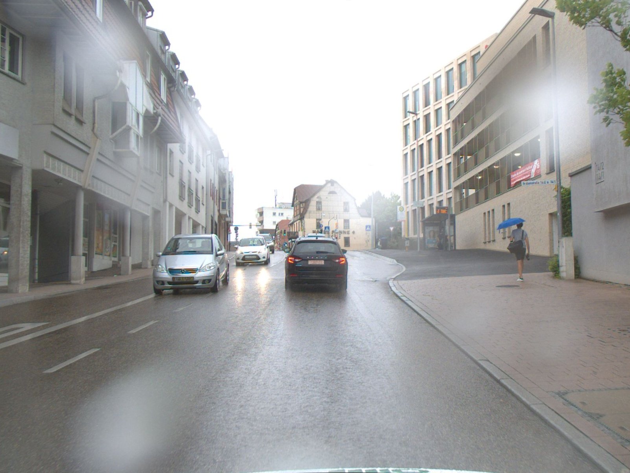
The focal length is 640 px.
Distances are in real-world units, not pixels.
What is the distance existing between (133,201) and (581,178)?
1779cm

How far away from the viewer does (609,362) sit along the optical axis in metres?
7.19

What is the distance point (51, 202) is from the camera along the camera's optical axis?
82.5ft

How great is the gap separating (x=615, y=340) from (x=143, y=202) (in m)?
24.0

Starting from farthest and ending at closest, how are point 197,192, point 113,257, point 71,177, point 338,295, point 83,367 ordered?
1. point 197,192
2. point 113,257
3. point 71,177
4. point 338,295
5. point 83,367

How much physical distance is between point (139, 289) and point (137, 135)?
7973mm

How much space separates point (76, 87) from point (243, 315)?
11.9 m

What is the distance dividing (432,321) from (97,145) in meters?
14.7

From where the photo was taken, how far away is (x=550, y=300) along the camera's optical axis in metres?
13.6

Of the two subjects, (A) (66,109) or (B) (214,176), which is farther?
(B) (214,176)

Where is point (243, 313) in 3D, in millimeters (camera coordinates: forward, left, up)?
(12756, 1408, -1453)

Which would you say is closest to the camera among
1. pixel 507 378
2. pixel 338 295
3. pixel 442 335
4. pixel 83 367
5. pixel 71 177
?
pixel 507 378

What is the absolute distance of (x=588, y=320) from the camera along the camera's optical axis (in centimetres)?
1017

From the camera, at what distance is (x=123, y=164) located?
83.0 ft

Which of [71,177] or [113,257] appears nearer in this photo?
[71,177]

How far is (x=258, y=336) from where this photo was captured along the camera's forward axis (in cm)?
978

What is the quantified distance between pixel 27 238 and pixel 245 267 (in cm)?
1578

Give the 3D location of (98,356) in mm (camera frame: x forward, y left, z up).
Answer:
(8400, 2806, -1482)

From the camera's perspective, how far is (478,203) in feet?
159

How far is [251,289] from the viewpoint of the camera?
18.2 meters

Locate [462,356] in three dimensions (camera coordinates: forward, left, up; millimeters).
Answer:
(8277, -1933, -1496)

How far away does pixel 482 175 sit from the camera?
51508mm

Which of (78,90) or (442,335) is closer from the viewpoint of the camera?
(442,335)
